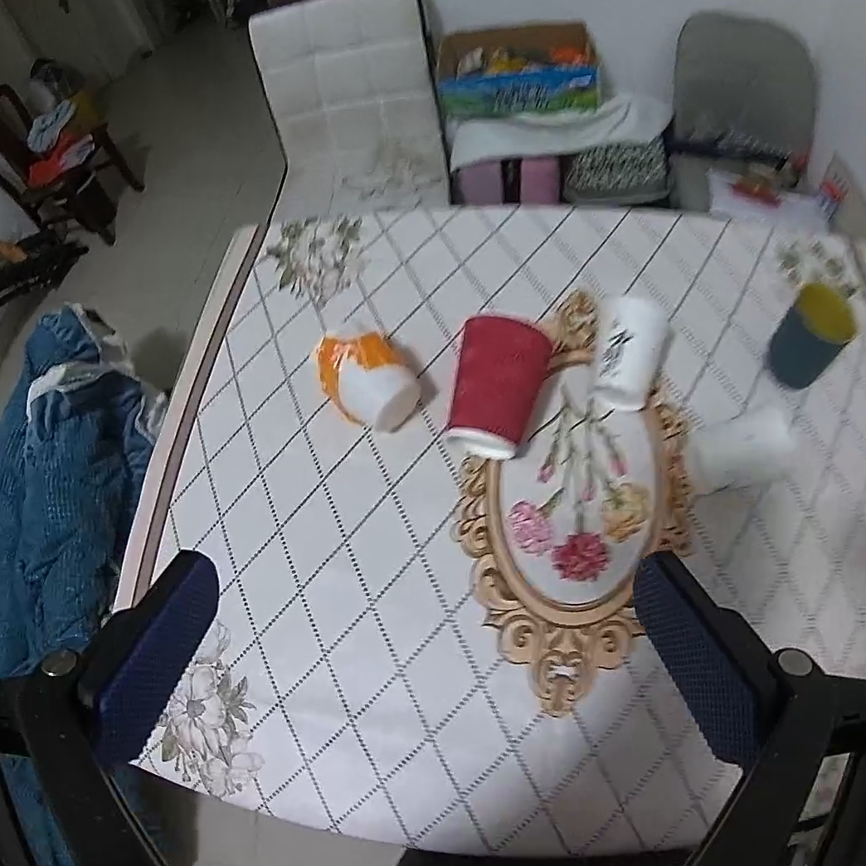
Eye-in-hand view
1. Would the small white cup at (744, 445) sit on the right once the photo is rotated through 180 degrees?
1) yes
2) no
2
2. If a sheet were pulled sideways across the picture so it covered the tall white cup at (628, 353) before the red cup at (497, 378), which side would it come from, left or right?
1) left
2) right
2
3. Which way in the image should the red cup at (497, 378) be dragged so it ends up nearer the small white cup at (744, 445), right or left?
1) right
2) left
1
